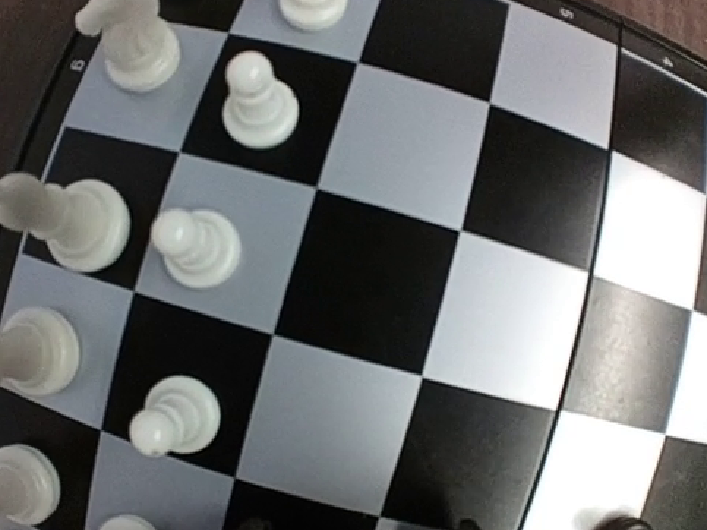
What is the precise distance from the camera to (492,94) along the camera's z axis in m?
0.107

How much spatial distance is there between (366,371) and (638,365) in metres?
0.065

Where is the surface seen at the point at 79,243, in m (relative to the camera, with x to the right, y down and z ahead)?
(-0.055, -0.005, 0.088)

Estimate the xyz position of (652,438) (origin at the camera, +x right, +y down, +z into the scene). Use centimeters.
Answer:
(7.2, 4.1, 9.9)

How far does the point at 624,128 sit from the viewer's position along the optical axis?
4.27 inches

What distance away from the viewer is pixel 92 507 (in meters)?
0.091

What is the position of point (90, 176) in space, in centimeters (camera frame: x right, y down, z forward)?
(-5.9, -2.1, 10.0)

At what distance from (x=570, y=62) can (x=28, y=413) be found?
0.156m

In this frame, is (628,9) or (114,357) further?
(628,9)

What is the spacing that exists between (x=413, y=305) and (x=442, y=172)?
0.096ft

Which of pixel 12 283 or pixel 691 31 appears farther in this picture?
pixel 691 31

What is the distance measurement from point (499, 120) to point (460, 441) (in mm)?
71

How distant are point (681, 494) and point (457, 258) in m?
0.086

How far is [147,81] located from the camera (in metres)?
0.099

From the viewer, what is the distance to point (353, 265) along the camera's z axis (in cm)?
10.1

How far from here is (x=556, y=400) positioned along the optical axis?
99 mm

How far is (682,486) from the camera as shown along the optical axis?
0.098m

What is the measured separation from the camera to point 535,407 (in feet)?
0.324

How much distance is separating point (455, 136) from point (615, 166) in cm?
4.1

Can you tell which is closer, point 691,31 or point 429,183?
point 429,183

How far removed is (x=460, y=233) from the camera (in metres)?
0.103
